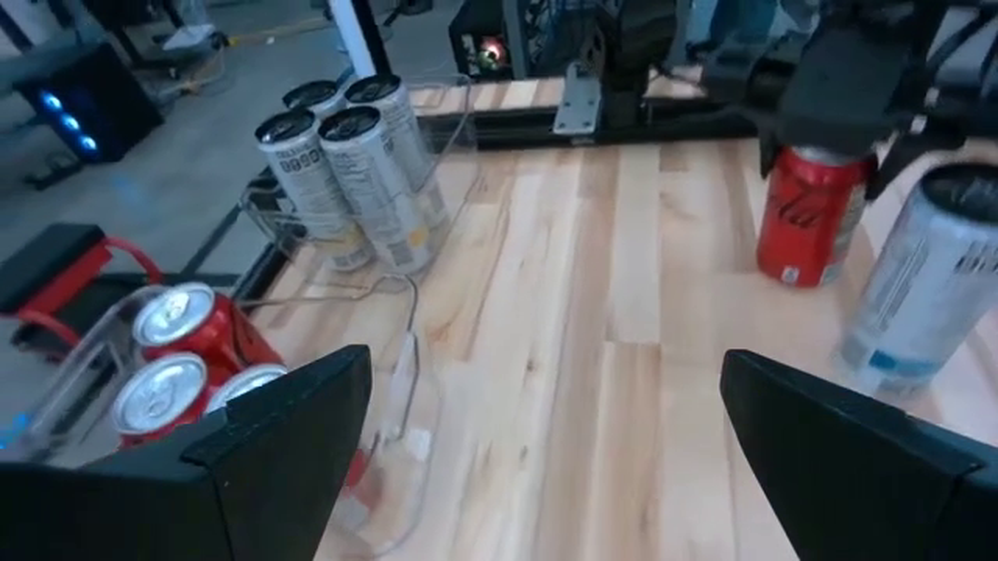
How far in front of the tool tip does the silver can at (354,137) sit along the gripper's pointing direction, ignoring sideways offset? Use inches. 12.8 in
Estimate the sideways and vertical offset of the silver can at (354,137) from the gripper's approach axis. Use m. left: 0.131 m, up: 0.029 m
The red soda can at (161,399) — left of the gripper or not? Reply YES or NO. YES
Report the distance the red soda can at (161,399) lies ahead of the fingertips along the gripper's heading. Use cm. 15.2 cm
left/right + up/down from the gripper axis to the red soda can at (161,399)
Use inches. left: 8.2 in, down: 4.2 in
